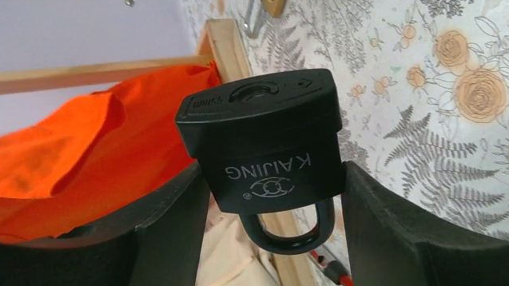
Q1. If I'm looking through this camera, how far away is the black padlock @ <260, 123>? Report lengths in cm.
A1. about 11.0 cm

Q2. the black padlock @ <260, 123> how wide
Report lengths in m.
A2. about 0.049 m

